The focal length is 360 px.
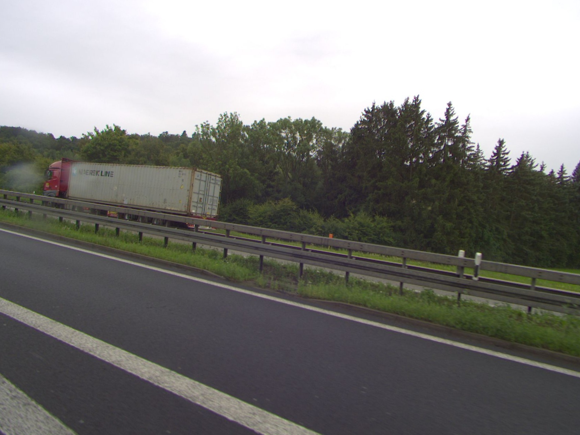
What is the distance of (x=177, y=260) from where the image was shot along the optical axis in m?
10.4

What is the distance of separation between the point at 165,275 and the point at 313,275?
399cm

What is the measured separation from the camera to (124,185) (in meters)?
22.9

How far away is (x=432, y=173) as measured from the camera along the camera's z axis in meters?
47.8

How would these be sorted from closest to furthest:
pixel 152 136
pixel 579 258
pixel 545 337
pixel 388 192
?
1. pixel 545 337
2. pixel 152 136
3. pixel 388 192
4. pixel 579 258

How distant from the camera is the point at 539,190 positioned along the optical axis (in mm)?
50473

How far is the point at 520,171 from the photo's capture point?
49153 mm

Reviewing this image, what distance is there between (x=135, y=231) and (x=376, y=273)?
28.2 ft

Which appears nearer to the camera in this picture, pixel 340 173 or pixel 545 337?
pixel 545 337

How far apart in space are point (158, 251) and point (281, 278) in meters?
4.18

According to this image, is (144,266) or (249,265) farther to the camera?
(249,265)

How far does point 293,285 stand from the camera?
8.36 metres

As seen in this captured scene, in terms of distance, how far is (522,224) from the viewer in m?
47.8

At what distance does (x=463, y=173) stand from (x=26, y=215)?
44.6 metres

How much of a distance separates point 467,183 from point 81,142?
155 ft

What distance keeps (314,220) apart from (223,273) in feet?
104

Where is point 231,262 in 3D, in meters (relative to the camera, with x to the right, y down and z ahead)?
(-1.57, 1.19, 9.63)

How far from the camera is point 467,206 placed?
4332 cm

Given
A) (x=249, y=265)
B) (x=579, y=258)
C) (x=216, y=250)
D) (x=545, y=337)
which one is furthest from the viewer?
(x=579, y=258)

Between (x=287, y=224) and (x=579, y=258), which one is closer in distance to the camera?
(x=287, y=224)

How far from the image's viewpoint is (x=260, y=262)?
34.4 feet

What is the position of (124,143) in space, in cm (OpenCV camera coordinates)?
(-1900, -826, 4158)

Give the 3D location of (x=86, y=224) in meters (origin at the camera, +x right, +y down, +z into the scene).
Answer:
(-9.28, 0.29, 16.37)
